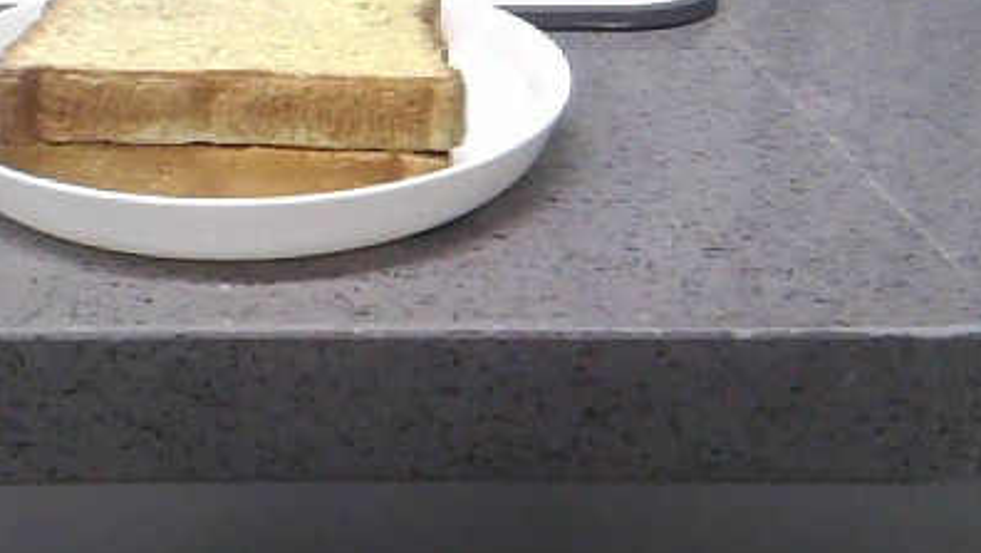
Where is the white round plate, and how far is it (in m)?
(509, 78), 0.375 m
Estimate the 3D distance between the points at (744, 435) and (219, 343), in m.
0.118
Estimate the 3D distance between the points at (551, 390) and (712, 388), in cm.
3.5
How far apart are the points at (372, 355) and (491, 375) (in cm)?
2.6
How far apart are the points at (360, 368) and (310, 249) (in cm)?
3.0
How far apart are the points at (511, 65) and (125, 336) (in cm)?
16.9
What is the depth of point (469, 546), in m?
0.307
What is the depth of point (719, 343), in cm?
26.1
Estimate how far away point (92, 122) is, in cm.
29.1
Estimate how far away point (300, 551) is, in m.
0.307
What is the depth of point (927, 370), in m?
0.262
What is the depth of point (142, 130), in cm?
29.1
